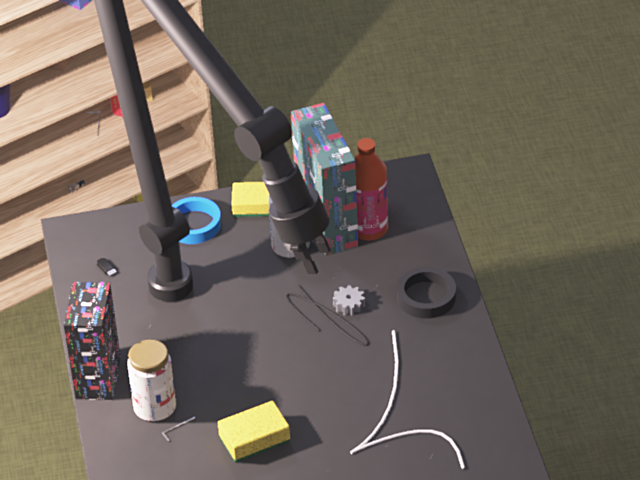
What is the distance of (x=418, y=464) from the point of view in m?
3.73

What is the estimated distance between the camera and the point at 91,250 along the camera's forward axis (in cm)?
411.5

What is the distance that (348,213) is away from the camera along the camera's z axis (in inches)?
158.79

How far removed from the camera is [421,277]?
4.02 metres

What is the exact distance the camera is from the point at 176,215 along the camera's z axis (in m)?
3.93

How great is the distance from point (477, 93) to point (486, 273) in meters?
0.60

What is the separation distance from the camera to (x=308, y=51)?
5.65 meters

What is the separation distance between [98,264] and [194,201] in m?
0.21

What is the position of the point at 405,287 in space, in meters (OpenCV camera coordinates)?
(0.146, 0.081, 4.003)

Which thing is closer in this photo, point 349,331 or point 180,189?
point 349,331

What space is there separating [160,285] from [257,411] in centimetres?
34.3

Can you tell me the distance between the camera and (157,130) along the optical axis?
501.0cm

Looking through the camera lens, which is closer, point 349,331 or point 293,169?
point 293,169

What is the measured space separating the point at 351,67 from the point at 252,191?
4.891ft

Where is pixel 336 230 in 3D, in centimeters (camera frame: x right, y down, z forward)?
(2.9, -1.6, 405.1)

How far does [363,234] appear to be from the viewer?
410.0cm

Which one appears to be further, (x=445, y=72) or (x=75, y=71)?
(x=445, y=72)
